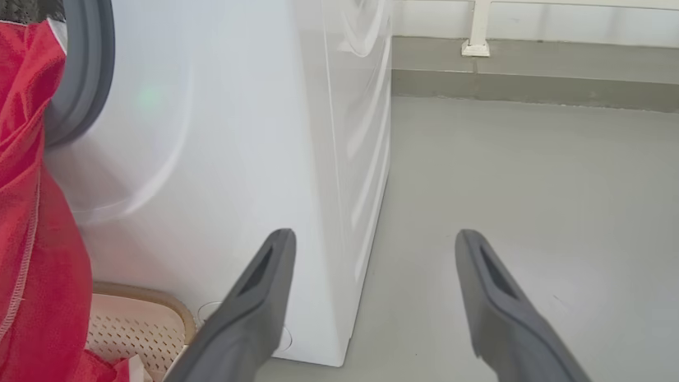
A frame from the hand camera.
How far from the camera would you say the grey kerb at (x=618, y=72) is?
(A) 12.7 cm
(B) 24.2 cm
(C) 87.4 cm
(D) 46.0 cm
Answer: (C) 87.4 cm
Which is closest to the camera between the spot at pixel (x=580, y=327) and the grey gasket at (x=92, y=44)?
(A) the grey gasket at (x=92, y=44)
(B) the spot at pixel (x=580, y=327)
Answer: (A) the grey gasket at (x=92, y=44)
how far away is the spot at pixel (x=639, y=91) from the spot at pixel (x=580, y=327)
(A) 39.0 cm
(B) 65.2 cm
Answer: (B) 65.2 cm
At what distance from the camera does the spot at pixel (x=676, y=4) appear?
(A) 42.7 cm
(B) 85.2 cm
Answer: (B) 85.2 cm
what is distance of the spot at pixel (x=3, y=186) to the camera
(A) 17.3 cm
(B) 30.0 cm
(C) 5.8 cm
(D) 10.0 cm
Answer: (B) 30.0 cm
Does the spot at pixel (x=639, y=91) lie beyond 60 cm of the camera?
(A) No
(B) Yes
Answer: (B) Yes
